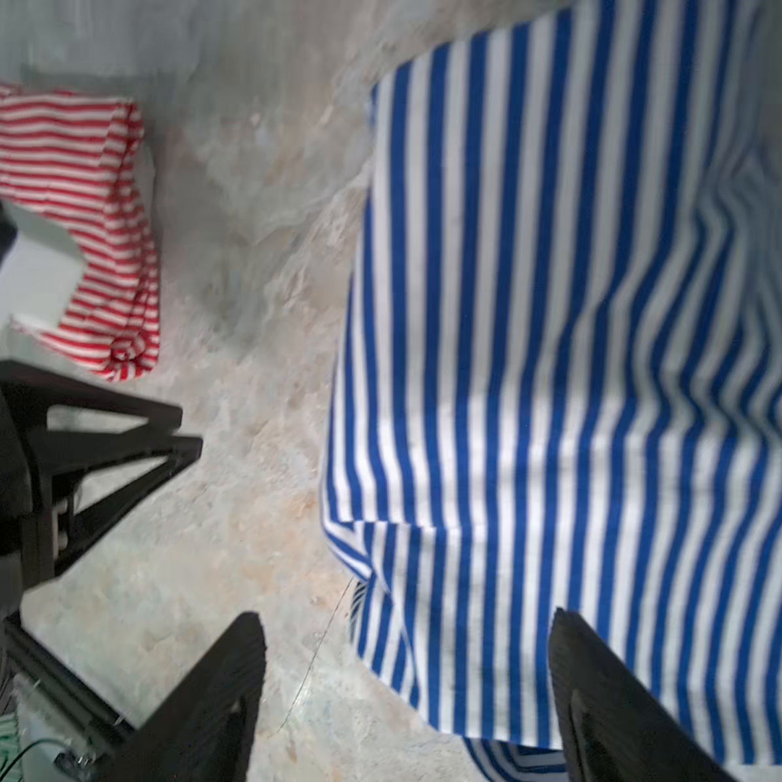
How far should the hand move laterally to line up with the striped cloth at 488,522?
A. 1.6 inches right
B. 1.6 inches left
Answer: A. 1.6 inches right
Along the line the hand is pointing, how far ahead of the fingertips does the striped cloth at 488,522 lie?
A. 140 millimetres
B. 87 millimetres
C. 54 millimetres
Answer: B. 87 millimetres
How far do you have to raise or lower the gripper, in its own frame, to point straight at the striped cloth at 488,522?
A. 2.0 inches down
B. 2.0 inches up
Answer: A. 2.0 inches down
